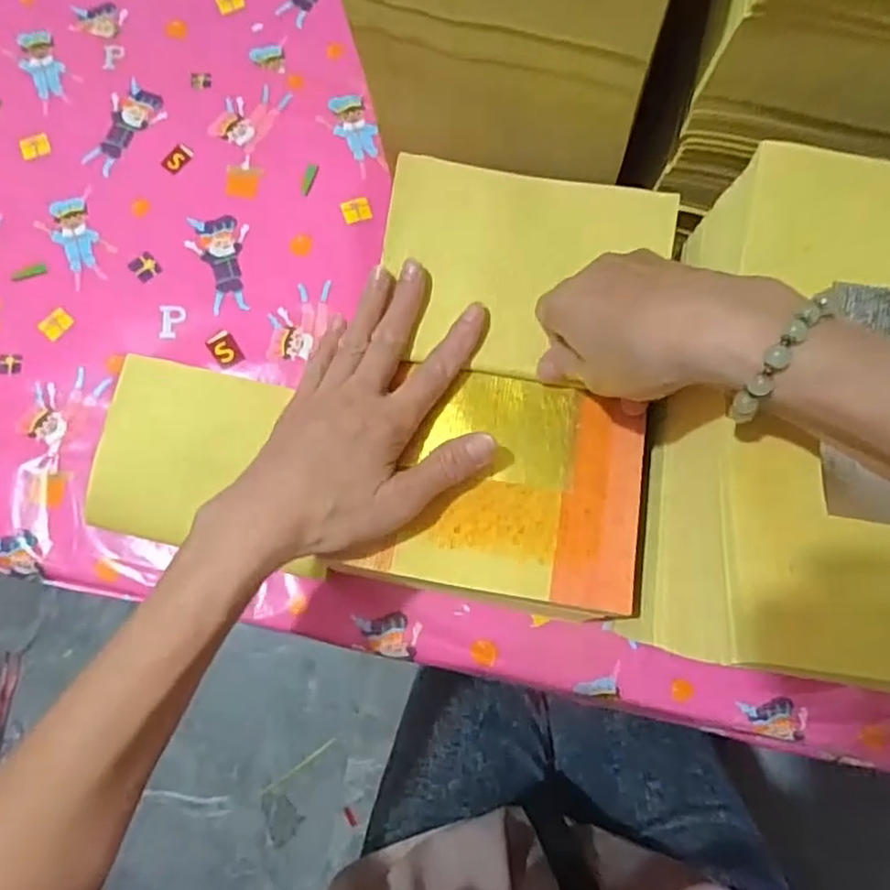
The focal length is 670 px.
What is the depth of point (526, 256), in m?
0.37
